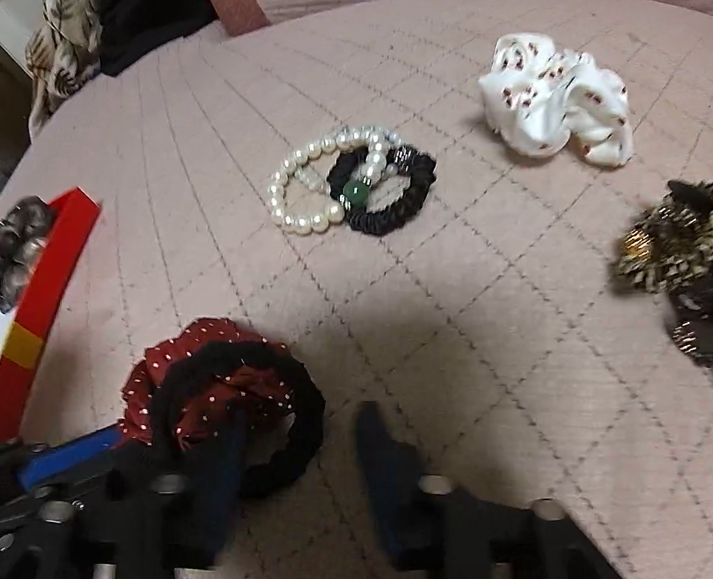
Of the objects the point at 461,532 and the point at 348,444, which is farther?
the point at 348,444

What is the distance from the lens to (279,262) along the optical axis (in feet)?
0.55

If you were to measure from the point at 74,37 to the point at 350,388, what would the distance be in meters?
0.87

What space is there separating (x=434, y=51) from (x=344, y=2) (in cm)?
25.7

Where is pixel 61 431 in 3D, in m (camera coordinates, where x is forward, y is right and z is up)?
(0.151, -0.155, -0.075)

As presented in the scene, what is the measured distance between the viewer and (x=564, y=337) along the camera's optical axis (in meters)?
0.12

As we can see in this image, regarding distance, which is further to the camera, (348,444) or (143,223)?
(143,223)

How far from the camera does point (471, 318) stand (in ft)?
0.42

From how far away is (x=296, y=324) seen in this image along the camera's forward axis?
148 millimetres

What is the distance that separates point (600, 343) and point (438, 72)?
186 mm

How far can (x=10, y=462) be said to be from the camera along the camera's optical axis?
0.323 feet

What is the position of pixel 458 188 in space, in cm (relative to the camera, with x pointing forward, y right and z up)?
(16.1, 4.5, 4.4)

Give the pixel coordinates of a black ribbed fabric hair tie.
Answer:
(244, 380)

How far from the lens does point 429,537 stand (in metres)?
0.07

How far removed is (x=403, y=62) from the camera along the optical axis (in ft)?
0.76

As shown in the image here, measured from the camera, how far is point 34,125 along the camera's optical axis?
0.62 metres

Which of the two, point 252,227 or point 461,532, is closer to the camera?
point 461,532
